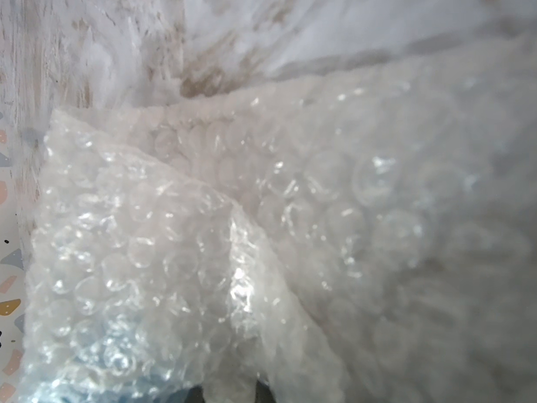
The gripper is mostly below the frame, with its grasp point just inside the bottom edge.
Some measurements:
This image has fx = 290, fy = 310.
[INFO] range to the bubble wrap sheet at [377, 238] from gripper tips: 6.6 cm
